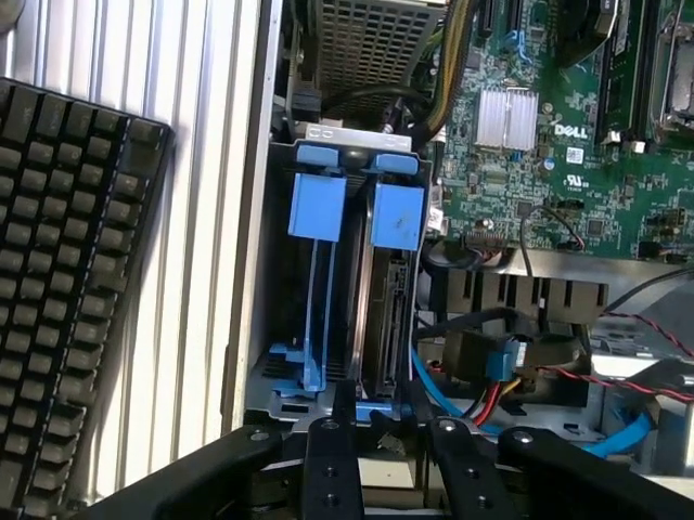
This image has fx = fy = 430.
How far off is point (420,22) from whoever took this picture?
18 cm
Answer this for the image: point (590,296) closer to the camera than point (608,145)?
Yep
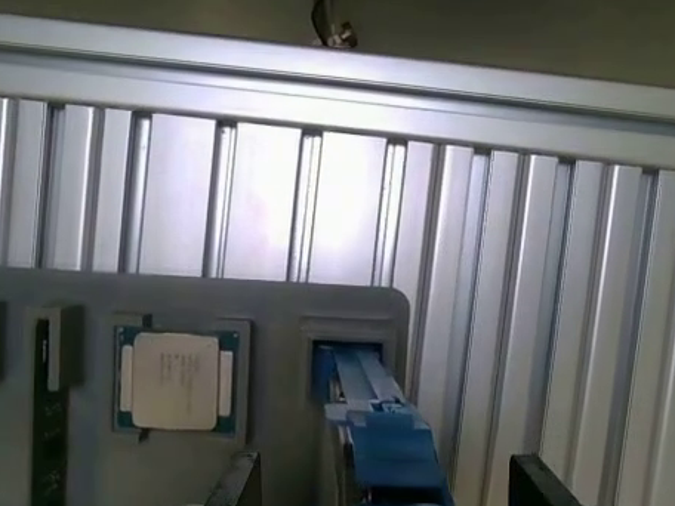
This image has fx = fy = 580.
How far off is point (234,74) from whoever took this picture?
27 cm
